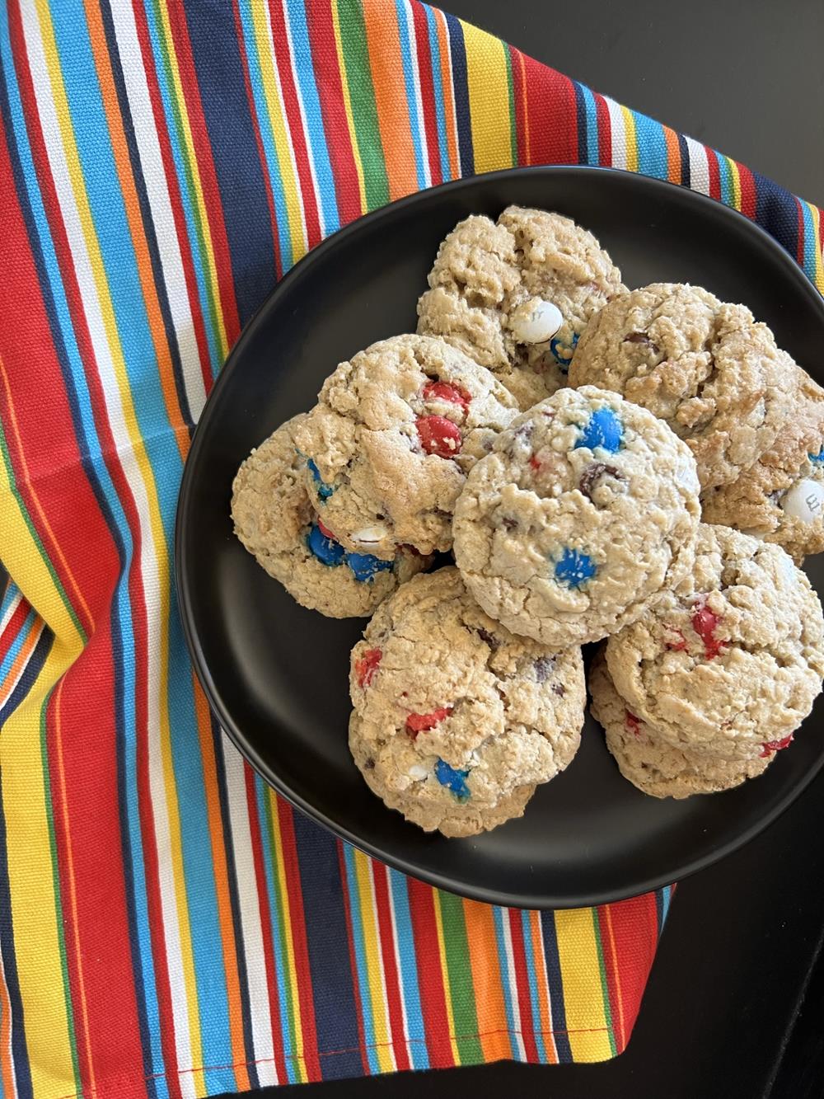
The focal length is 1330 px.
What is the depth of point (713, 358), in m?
0.383
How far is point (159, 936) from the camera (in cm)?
45.4
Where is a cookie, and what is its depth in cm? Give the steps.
Location: (460, 708)
Edge pixels: (391, 598), (521, 814)
Span in pixels = √((521 − 391)² + (814 − 598)²) = 252 px
Physical span ≈ 7.3 cm
Distance = focal length × physical span / span in pixels = 1330 × 7.3 / 252 = 38.5 cm
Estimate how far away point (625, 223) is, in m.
0.435
